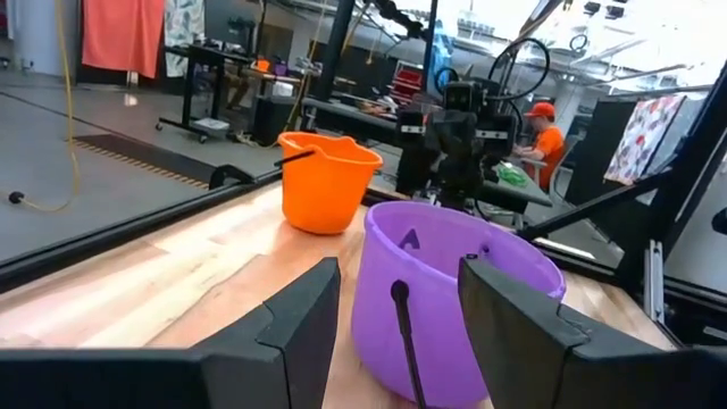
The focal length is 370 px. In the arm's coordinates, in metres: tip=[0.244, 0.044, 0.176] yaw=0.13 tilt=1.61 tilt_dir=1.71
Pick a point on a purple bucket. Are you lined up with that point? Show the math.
Purple bucket: pixel (423, 234)
Spot straight below the gripper: below the picture
Offset right in the picture ≈ 0.075 m
Offset up in the picture ≈ 0.283 m
Picture right, in the arm's axes = (cos(yaw), sin(yaw)) = (cos(0.13), sin(0.13)) = (0.992, 0.130)
Picture up, in the arm's axes = (-sin(yaw), cos(yaw)) = (-0.130, 0.992)
Move = offset right * picture right + offset up * picture up = 0.075 * (0.992, 0.130) + 0.283 * (-0.130, 0.992) = (0.038, 0.290) m
Goal = tip + move = (0.244, 0.044) + (0.038, 0.290) = (0.282, 0.334) m
Distance to move = sqrt(0.038^2 + 0.290^2) = 0.292 m
Lined up (within 0.02 m)? 0.292 >= 0.02, so no
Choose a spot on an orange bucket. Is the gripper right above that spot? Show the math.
Orange bucket: pixel (326, 176)
Spot straight below the gripper: below the picture
Offset right in the picture ≈ -0.051 m
Offset up in the picture ≈ 0.414 m
Picture right, in the arm's axes = (cos(yaw), sin(yaw)) = (cos(0.13), sin(0.13)) = (0.992, 0.130)
Picture up, in the arm's axes = (-sin(yaw), cos(yaw)) = (-0.130, 0.992)
Move = offset right * picture right + offset up * picture up = -0.051 * (0.992, 0.130) + 0.414 * (-0.130, 0.992) = (-0.104, 0.404) m
Goal = tip + move = (0.244, 0.044) + (-0.104, 0.404) = (0.140, 0.448) m
Distance to move = sqrt((-0.104)^2 + 0.404^2) = 0.417 m
Lined up (within 0.02 m)? 0.417 >= 0.02, so no
